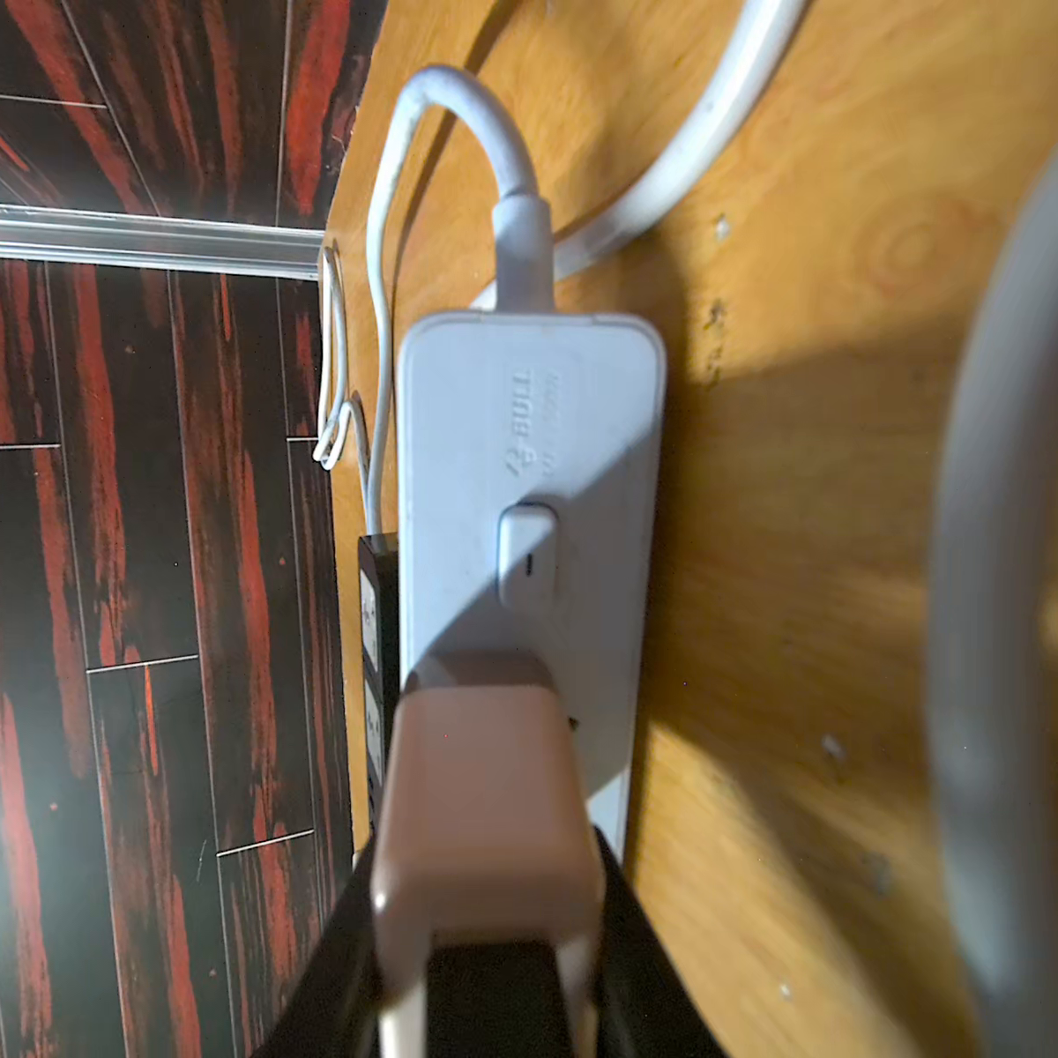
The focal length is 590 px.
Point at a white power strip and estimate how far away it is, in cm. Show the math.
Pixel: (530, 398)
Edges: (400, 566), (646, 586)
Size in pixels = sqrt((646 - 400)^2 + (586 - 566)^2) = 247 px
Real size: about 4.0 cm
Distance from the camera = focal length * real size / size in pixels = 590 * 4.0 / 247 = 9.6 cm
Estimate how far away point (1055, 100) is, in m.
0.052
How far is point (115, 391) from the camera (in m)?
0.628
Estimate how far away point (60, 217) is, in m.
0.572
